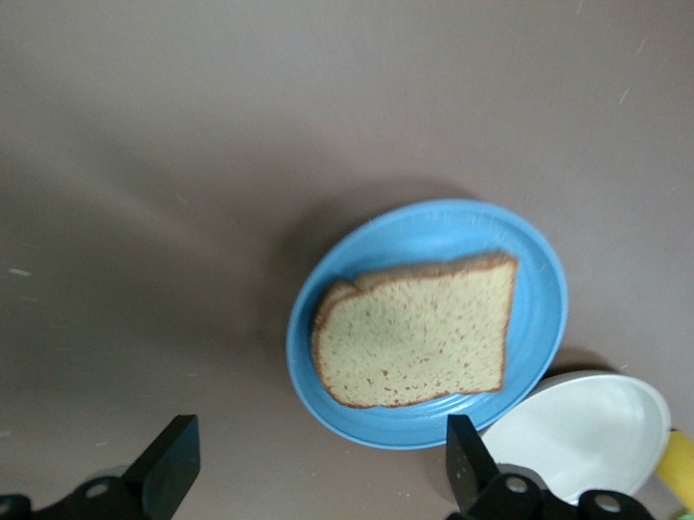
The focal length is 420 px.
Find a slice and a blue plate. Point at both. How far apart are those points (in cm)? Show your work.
Slice: at (413, 335), depth: about 26.4 cm
Blue plate: at (435, 230), depth: about 25.1 cm
Gap in the image plane: about 6.6 cm
Depth gap = 26.4 - 25.1 = 1.3 cm
Straight-line distance = sqrt(gap in the image plane^2 + depth gap^2) = sqrt(6.6^2 + 1.3^2) = 6.7 cm
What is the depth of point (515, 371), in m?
0.301
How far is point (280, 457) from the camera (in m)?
0.330
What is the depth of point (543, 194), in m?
0.272
